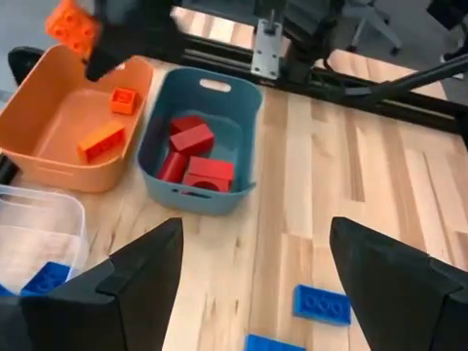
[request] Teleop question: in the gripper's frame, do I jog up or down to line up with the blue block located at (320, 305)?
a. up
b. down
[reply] b
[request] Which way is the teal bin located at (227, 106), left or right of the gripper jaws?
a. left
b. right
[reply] a
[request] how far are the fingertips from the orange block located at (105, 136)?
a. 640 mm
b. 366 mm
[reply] b
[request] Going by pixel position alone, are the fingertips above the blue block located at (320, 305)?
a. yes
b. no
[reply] a
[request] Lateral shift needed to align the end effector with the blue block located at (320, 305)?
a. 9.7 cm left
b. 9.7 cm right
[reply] b
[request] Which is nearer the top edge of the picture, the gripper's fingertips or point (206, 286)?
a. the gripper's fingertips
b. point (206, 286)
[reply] a
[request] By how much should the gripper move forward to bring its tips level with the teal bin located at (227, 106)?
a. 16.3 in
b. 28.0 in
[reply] a
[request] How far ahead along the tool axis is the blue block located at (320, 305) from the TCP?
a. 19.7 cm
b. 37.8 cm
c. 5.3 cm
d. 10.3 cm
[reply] a
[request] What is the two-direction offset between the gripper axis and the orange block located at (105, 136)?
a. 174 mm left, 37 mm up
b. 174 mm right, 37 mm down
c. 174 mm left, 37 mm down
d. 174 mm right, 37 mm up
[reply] c
